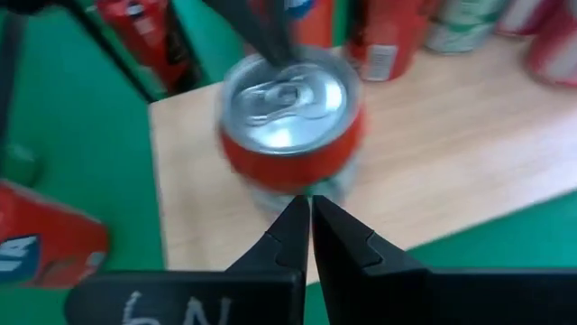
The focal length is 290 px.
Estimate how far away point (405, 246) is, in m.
0.201
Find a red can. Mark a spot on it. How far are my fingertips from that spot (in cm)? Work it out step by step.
Where the fingertips would meet: pixel (314, 210), depth: about 10.9 cm
Red can: pixel (52, 239), depth: about 20.4 cm
Ahead = object depth - fingertip depth = 20.4 - 10.9 = 9.5 cm
Right of the fingertips: about -17.4 cm
Down from the fingertips: about 3.7 cm
Straight-line distance = sqrt(ahead^2 + right^2 + down^2) = sqrt(9.5^2 + (-17.4)^2 + 3.7^2) = 20.2 cm
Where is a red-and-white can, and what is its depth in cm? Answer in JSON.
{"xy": [552, 57], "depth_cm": 22.7}
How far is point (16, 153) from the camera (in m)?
0.284
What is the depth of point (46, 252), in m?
0.200
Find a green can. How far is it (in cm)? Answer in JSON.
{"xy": [465, 18], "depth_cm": 22.8}
